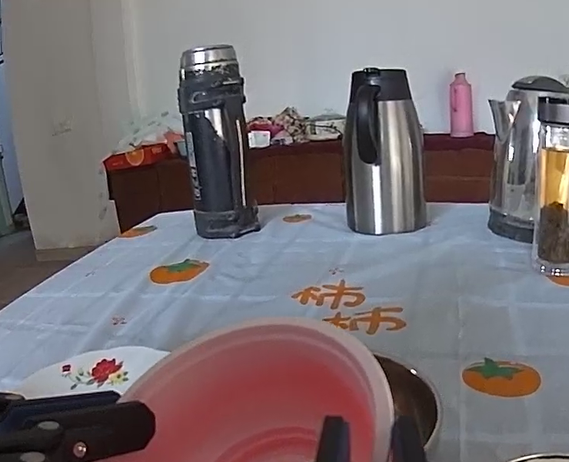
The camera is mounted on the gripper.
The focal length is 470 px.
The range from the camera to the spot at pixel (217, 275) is 630mm.
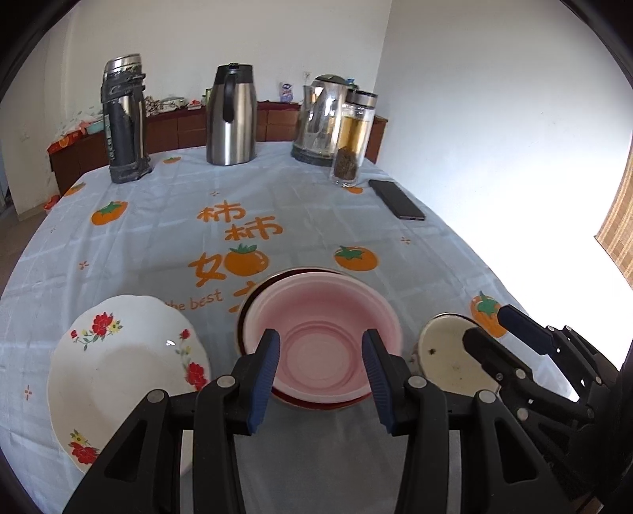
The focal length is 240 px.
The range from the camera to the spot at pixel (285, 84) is 1873mm.
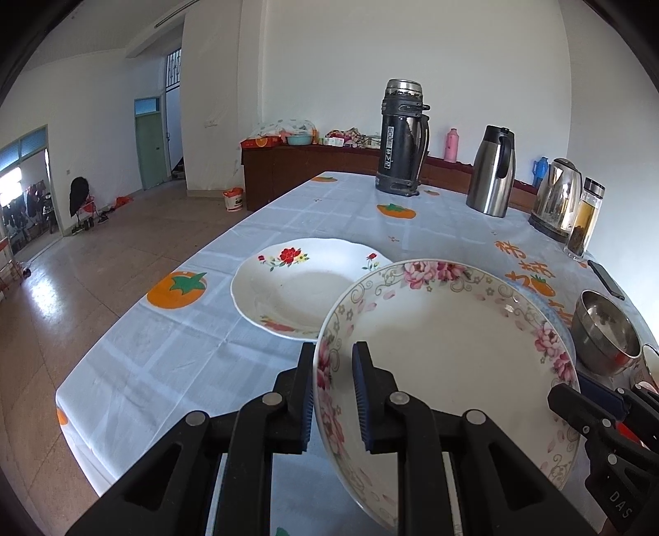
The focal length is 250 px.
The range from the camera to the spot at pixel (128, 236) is 2320mm.
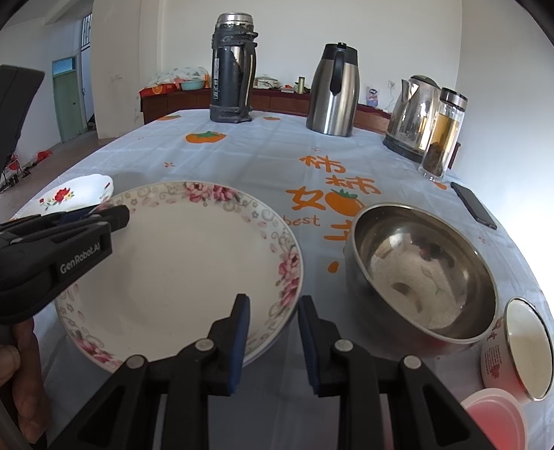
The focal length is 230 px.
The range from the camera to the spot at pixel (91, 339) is 87mm.
